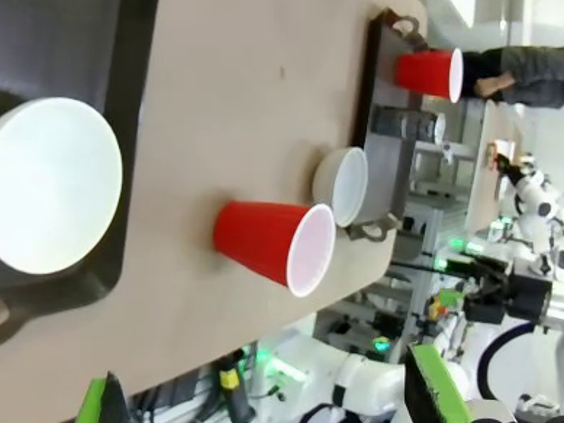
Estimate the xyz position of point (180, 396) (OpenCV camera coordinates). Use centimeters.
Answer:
(-22.2, 42.1, 112.8)

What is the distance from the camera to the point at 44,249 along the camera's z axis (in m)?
0.33

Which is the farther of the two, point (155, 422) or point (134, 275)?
point (155, 422)

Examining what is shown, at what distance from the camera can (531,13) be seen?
4.47m

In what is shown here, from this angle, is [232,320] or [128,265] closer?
[128,265]

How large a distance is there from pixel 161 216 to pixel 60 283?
0.16 m

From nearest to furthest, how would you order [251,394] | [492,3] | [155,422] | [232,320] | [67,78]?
[67,78], [232,320], [155,422], [251,394], [492,3]

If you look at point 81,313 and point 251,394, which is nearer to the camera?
point 81,313

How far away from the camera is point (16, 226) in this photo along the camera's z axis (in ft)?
1.01

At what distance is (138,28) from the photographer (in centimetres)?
42.5

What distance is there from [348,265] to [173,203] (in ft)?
2.04

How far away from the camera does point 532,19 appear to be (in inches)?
176.41

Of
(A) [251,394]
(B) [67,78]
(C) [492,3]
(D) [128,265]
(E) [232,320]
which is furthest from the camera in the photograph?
(C) [492,3]

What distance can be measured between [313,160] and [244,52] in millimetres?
309

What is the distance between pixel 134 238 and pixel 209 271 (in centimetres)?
18.1

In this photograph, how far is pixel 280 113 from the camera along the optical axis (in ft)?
2.49

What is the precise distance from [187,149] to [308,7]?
331 mm

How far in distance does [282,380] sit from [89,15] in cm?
132.5

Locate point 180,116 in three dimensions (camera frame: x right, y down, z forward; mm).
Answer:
(-109, -102, 554)

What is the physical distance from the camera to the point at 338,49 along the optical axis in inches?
35.46

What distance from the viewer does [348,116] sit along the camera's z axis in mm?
1014

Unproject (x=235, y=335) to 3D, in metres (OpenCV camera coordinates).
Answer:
(-0.071, 0.197, 0.815)

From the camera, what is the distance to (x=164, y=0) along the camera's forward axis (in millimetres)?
471
